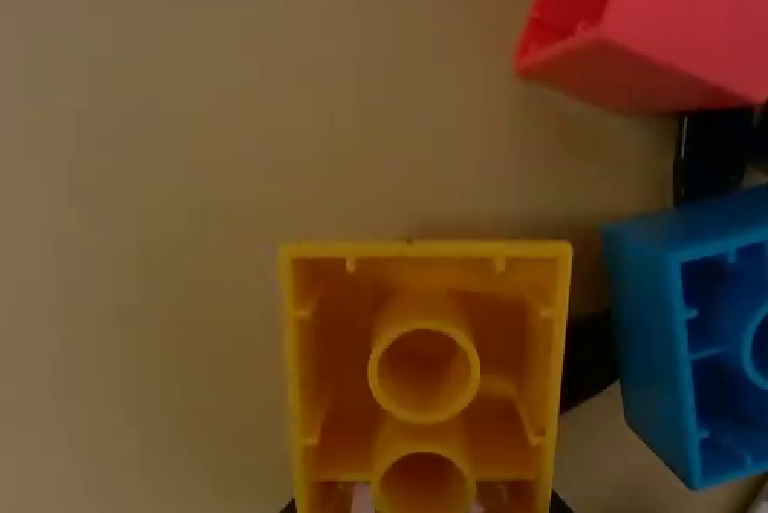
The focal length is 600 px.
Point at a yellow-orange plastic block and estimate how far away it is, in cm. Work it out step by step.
Location: (426, 346)
Endpoints: (294, 457), (553, 457)
Size in pixels = 553 − 294 = 259 px
Actual size ≈ 3.2 cm
Distance from the camera = focal length × actual size / size in pixels = 600 × 3.2 / 259 = 7.4 cm
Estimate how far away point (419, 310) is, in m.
0.07
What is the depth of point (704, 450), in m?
0.08
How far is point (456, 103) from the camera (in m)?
0.09
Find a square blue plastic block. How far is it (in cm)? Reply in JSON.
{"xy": [754, 296], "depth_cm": 7.7}
